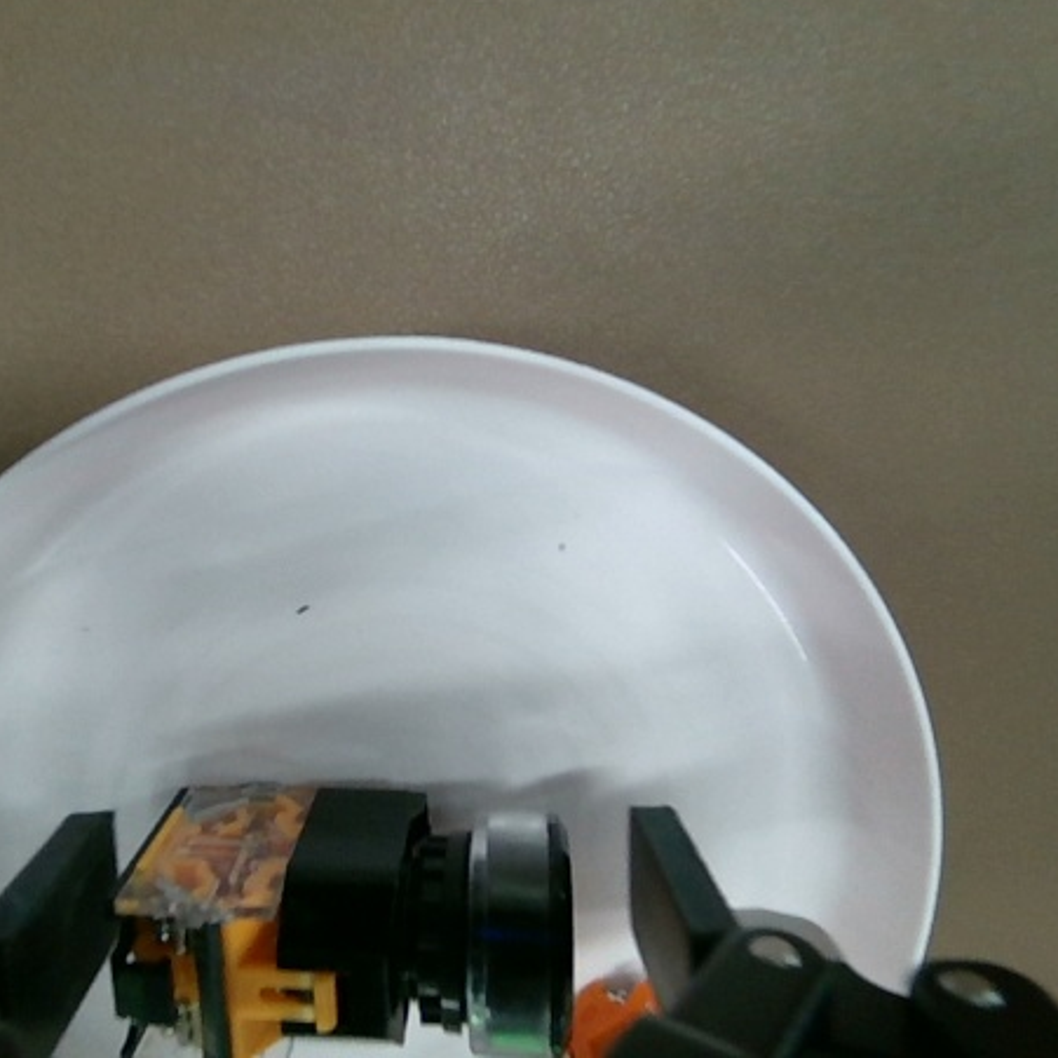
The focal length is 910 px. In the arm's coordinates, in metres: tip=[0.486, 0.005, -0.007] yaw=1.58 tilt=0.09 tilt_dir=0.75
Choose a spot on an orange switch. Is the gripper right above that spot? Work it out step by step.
Orange switch: pixel (346, 918)
Where the gripper would land: (372, 829)
Error right in the image ~ -0.004 m
Error up in the image ~ 0.006 m, ignoring height (the point only appears below the landing spot because of the viewpoint)
Image right, in the arm's axes = (cos(yaw), sin(yaw)) = (cos(1.58), sin(1.58)) = (-0.009, 1.000)
Image up, in the arm's axes = (-sin(yaw), cos(yaw)) = (-1.000, -0.009)
Move = error right * image right + error up * image up = -0.004 * (-0.009, 1.000) + 0.006 * (-1.000, -0.009) = (-0.006, -0.004) m
Goal = tip + move = (0.486, 0.005) + (-0.006, -0.004) = (0.480, 0.001) m
Distance to move = sqrt((-0.006)**2 + (-0.004)**2) = 0.007 m
Lined up (within 0.02 m)? 0.007 < 0.02, so yes
